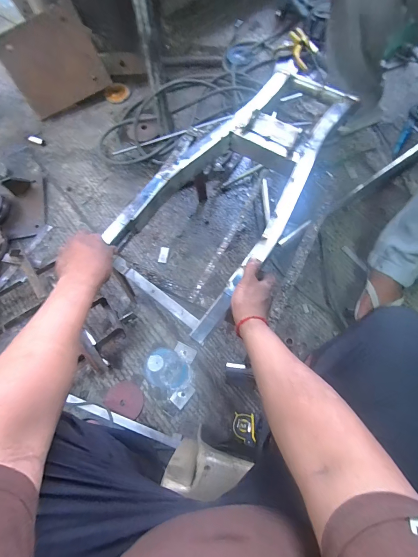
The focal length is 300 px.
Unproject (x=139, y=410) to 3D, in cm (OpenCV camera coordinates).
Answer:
(-17.8, 33.8, 77.5)

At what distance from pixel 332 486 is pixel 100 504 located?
269mm

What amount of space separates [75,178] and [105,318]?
1.707ft

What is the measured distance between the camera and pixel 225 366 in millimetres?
792

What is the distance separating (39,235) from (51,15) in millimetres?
729

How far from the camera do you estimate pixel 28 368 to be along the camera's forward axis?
0.305 m

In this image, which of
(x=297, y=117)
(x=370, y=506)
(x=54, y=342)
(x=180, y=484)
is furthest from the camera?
(x=297, y=117)

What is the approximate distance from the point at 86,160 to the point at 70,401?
79.5cm

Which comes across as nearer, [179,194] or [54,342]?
[54,342]

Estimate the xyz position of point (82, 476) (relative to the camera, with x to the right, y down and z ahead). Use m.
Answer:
(-0.153, 0.238, 0.364)

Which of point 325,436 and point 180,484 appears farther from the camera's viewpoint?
point 180,484

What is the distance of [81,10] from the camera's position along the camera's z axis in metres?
0.982

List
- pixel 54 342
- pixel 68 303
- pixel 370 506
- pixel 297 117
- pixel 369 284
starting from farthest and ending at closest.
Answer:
pixel 297 117 > pixel 369 284 > pixel 68 303 > pixel 54 342 > pixel 370 506

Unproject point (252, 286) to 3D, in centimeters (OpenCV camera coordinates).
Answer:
(7.1, 1.3, 48.9)

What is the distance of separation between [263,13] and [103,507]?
162.3 cm

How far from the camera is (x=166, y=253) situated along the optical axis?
3.034ft

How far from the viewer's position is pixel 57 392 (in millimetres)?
324

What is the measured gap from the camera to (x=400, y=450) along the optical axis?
309 millimetres

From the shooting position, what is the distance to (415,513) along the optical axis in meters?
0.210

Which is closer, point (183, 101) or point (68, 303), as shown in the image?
point (68, 303)

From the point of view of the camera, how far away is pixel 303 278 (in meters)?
0.877

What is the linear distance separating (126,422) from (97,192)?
2.375ft

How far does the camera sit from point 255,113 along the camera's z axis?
61.7cm
